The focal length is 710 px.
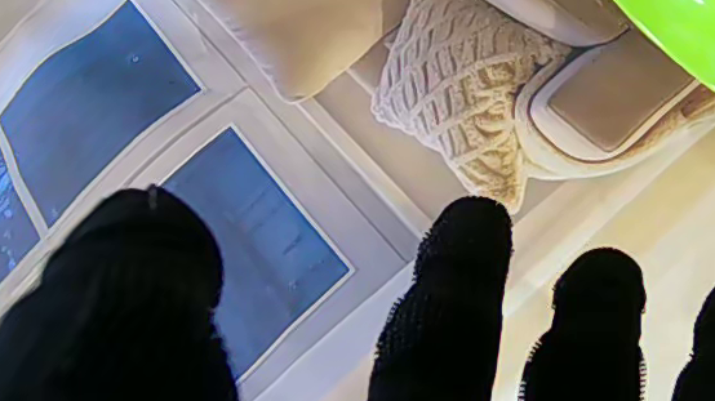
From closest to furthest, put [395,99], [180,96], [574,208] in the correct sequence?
[574,208] → [395,99] → [180,96]

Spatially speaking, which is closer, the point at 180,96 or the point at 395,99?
the point at 395,99

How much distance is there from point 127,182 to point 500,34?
403 millimetres

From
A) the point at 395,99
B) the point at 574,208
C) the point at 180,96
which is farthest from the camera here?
the point at 180,96

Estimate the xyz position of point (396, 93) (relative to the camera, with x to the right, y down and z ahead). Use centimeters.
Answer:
(3.9, -10.2, 66.9)

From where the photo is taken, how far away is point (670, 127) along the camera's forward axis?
1.813ft

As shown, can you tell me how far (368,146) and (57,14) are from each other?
472 millimetres

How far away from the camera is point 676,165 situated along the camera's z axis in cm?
56.1

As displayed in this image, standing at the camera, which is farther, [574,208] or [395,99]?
[395,99]

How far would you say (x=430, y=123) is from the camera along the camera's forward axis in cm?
64.4

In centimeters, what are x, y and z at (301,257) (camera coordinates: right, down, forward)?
(-4.5, 4.9, 65.0)

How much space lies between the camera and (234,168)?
71.8cm

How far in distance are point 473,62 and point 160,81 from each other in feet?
1.134

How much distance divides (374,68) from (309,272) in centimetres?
20.6

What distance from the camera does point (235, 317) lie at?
0.656 metres

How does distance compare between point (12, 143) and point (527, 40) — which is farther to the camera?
point (12, 143)

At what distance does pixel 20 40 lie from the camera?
0.925 metres

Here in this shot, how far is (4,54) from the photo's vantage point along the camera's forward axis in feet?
3.048

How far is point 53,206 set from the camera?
802mm

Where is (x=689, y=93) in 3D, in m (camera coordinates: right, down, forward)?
(0.280, -0.090, 0.553)

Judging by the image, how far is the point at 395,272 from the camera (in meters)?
0.604

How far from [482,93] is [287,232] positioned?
0.711 ft

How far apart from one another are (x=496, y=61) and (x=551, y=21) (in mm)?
63
